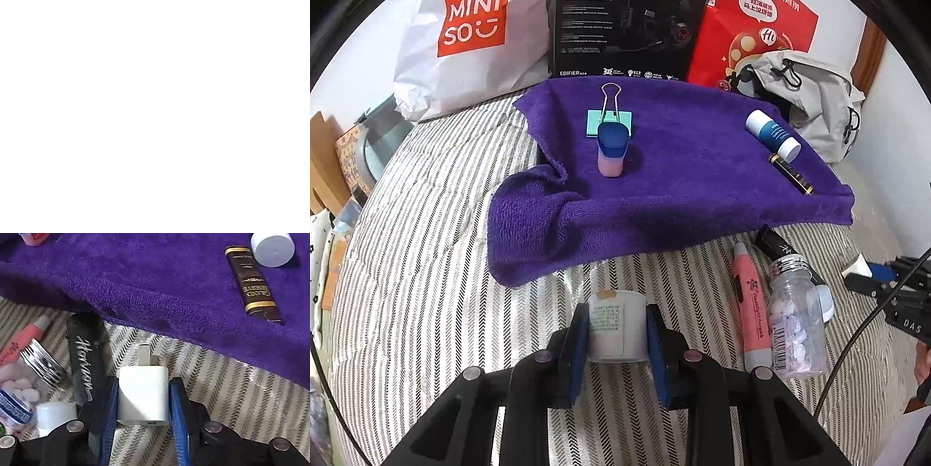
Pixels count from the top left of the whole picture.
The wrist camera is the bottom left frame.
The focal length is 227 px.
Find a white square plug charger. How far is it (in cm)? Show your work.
Location: (142, 396)
Edge pixels: (119, 384), (168, 385)
Span in pixels = √((168 − 119)² + (385 − 384)²) = 49 px
Actual span ≈ 2.4 cm
Depth = focal length × actual span / span in pixels = 227 × 2.4 / 49 = 11.1 cm
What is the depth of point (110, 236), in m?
0.203
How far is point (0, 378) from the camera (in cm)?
10.6
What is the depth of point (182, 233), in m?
0.196
